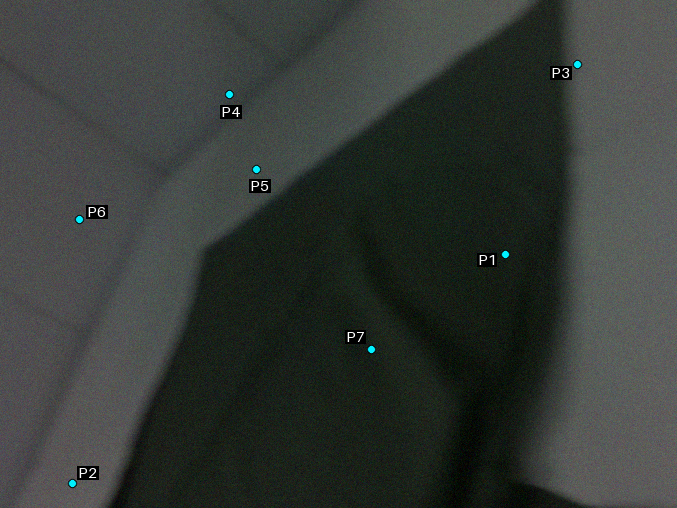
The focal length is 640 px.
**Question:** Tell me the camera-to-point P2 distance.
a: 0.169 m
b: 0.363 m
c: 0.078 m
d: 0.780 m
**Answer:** d

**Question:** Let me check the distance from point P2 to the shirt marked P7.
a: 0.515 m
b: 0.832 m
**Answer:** a

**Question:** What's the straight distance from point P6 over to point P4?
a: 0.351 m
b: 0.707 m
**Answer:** a

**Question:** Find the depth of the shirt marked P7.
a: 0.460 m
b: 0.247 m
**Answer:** a

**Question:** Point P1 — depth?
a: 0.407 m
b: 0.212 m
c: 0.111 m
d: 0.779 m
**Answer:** a

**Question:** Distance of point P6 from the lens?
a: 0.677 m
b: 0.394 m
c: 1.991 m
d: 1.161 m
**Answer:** d

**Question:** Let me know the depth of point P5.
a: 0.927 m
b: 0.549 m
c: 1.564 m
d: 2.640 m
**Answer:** a

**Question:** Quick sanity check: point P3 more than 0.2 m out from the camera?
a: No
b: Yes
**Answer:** b

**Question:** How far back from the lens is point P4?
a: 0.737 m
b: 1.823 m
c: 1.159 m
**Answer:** c

